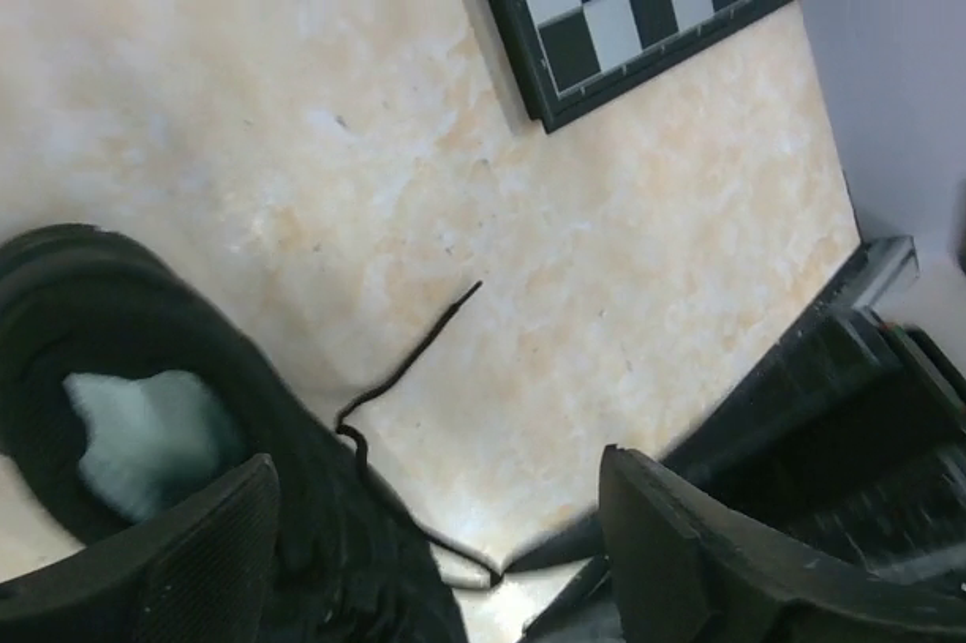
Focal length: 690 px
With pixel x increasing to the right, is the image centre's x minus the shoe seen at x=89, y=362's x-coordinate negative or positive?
Positive.
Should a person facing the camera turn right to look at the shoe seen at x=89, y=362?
Yes.
